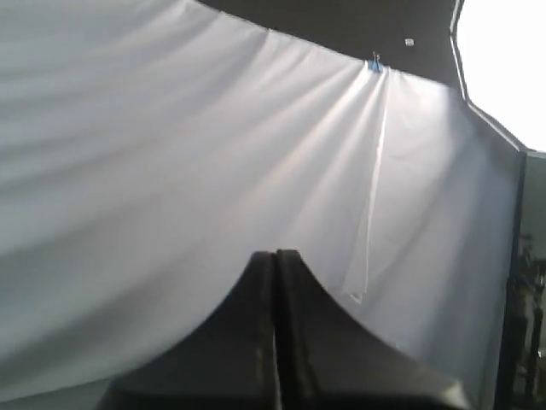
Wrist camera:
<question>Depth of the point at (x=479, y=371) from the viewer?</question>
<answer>127.9 cm</answer>
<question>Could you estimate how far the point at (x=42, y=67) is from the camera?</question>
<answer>79.4 cm</answer>
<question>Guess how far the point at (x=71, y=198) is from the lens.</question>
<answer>95.0 cm</answer>
